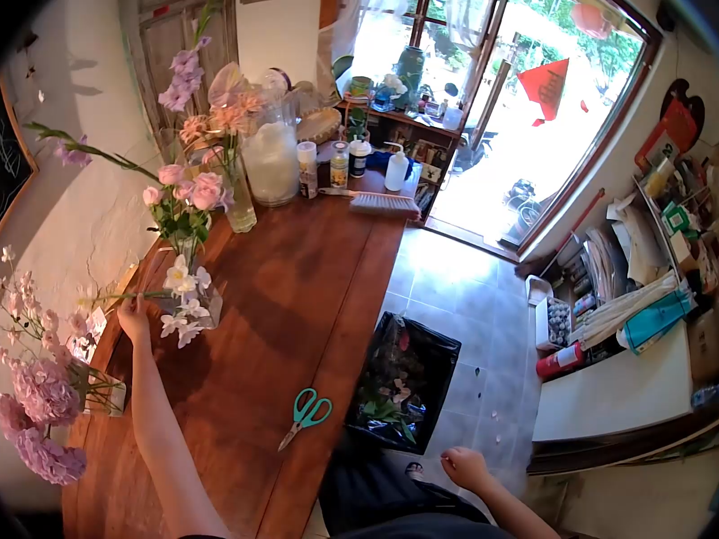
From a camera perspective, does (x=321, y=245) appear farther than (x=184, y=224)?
Yes

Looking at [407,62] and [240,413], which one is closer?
[240,413]

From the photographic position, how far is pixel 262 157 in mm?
821

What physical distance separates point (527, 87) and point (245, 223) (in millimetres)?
1482

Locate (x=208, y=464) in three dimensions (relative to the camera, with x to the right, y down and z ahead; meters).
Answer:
(-0.413, 0.522, 0.524)

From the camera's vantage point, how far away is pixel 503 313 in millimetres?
1687

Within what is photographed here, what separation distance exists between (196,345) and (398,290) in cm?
124.6

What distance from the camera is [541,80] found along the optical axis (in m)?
0.935

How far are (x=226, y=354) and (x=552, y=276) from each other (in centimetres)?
211.0

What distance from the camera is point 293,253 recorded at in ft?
2.898

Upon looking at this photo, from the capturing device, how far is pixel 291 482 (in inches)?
20.29

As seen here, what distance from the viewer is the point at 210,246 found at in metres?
0.922

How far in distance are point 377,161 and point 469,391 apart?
1.305 m

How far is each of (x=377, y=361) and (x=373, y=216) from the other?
63.7 centimetres

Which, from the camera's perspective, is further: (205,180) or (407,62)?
(407,62)

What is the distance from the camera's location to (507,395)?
1334 millimetres

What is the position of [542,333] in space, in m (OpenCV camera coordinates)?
(1.170, 0.396, 1.454)

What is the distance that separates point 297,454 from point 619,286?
1606 millimetres

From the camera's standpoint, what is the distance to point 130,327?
416 millimetres

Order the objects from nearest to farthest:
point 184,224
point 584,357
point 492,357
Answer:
point 184,224, point 584,357, point 492,357

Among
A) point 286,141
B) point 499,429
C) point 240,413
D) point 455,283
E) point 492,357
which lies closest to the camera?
point 240,413

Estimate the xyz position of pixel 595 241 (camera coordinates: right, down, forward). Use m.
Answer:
(1.403, -0.189, 1.196)

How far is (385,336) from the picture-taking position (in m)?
1.087
